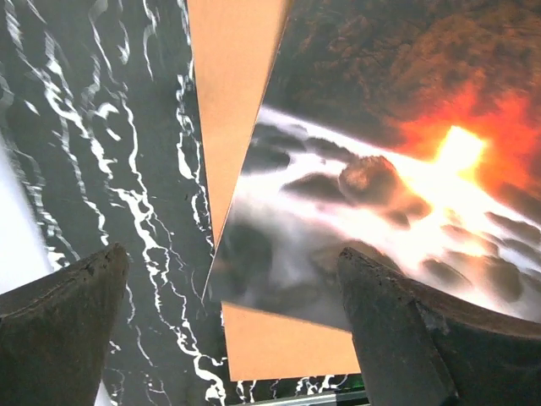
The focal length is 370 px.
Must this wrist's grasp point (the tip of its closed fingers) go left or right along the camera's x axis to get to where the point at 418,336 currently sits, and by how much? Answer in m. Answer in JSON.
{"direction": "right", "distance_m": 0.050}

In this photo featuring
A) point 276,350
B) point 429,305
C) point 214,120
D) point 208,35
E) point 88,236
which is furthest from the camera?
point 276,350

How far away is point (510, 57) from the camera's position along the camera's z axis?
1.001ft

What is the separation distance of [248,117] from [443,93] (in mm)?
160

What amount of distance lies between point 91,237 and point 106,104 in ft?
0.406

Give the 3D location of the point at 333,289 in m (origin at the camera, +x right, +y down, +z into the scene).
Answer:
(0.061, 0.085, 0.366)

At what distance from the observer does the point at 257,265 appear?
351mm

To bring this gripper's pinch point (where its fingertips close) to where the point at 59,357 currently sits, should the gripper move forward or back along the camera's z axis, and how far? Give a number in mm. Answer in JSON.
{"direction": "back", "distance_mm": 60}

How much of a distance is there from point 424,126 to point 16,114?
0.342m

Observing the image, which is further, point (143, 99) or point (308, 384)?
point (308, 384)

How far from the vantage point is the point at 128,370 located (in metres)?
0.384

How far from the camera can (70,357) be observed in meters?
0.094

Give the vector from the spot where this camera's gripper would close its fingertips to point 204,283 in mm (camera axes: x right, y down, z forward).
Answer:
(-48, 60, 205)

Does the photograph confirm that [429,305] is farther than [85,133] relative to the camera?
No

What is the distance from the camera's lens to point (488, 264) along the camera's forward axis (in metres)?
0.367

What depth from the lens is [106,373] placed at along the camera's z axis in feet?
1.256

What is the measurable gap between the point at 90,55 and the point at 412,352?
298 millimetres

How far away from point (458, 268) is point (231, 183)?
234 mm

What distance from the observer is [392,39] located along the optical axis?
0.294 metres

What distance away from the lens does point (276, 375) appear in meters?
0.397

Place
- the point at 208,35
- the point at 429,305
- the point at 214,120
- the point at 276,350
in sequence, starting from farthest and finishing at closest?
the point at 276,350
the point at 214,120
the point at 208,35
the point at 429,305

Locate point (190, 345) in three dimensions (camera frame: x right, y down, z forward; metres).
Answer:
(-0.085, 0.150, 0.377)

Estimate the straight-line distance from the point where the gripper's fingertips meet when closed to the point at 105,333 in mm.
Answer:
56

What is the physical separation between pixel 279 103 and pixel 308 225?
112mm

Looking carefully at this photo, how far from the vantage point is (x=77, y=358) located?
0.099 metres

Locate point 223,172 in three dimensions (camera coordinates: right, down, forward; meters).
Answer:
(-0.041, -0.027, 0.317)

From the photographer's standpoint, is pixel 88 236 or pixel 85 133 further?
pixel 88 236
